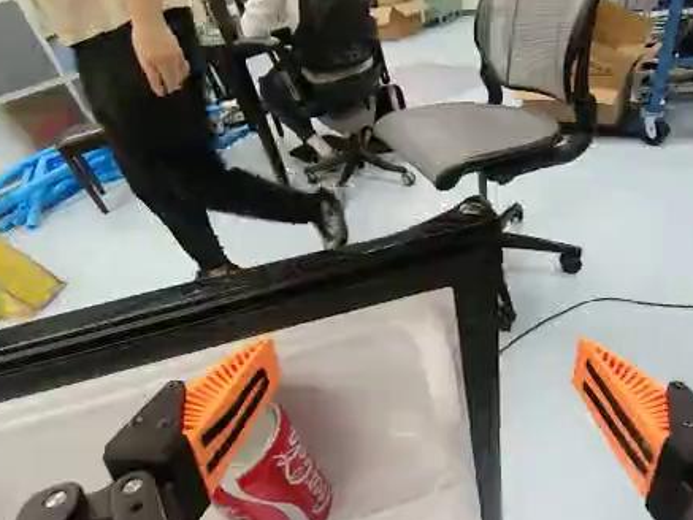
What's the z-distance of pixel <655, 279> from the camera (meters)? Answer in a sentence. -> The picture puts pixel <655, 279> at a depth of 1.05 m.
What is the depth value of pixel <530, 137> (meters)? Answer in a sentence. -> The distance from the camera to pixel <530, 137> is 0.87 m.
Work out whether pixel <628, 149> or pixel <290, 152> is the more distant one. Answer in a sentence. -> Of pixel <628, 149> and pixel <290, 152>, the more distant from the viewpoint is pixel <290, 152>.
